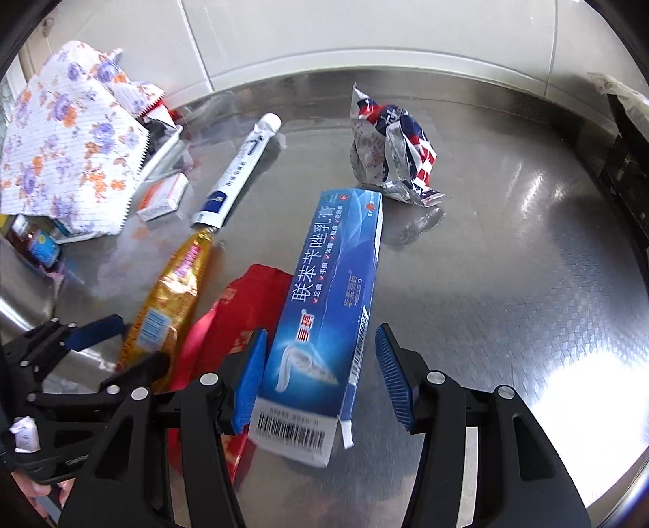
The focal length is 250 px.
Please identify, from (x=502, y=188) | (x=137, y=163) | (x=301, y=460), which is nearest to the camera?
(x=301, y=460)

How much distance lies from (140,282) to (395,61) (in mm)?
424

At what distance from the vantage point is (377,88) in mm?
300

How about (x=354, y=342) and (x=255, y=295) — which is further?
(x=255, y=295)

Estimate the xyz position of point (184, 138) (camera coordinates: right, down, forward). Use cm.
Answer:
(-24.5, -22.7, 34.6)

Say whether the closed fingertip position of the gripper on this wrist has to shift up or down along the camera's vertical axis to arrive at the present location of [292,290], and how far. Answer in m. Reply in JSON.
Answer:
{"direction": "up", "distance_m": 0.025}

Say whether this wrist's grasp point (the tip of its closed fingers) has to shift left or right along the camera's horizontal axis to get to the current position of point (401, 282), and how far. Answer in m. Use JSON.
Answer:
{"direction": "right", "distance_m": 0.047}

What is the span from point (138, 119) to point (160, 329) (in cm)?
40.4

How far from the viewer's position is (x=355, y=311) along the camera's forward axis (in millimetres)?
117

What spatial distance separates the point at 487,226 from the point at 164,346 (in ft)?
0.800

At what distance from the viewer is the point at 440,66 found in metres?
0.252

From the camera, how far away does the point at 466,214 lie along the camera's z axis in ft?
0.560

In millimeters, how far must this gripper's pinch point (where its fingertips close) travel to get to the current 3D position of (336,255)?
44

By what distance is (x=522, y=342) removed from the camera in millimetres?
113

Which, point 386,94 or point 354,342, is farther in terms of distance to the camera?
point 386,94

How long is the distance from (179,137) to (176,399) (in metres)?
0.439

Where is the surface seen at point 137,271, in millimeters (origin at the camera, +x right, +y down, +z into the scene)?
(-178, 4, 191)

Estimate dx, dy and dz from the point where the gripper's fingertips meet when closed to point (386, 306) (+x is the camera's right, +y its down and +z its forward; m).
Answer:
(0.036, -0.013, 0.013)

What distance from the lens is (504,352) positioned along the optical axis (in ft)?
0.372

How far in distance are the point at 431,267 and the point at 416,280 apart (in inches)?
0.56

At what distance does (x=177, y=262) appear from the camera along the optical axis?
0.154 meters

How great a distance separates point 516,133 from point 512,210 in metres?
0.192

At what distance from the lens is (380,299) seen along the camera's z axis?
5.73 inches

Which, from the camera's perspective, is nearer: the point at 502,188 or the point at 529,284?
the point at 529,284

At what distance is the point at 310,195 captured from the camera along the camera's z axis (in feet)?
0.666

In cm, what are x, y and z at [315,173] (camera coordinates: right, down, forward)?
(-0.8, -8.7, 21.9)

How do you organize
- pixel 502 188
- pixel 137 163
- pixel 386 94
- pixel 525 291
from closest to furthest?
1. pixel 525 291
2. pixel 502 188
3. pixel 137 163
4. pixel 386 94
